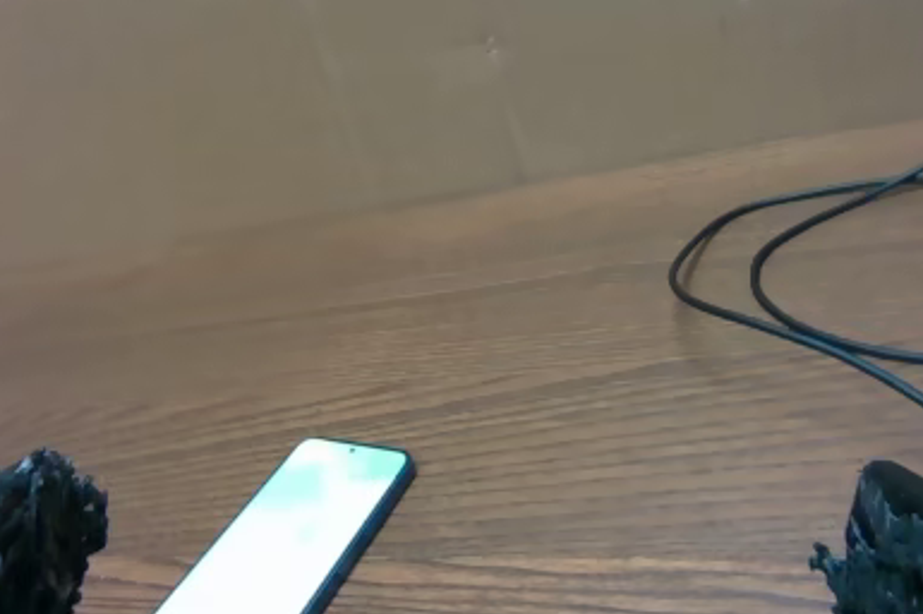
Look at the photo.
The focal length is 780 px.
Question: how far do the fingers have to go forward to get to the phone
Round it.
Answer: 16 cm forward.

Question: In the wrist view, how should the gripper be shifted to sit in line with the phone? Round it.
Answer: Just 10 cm left and 22 cm down.

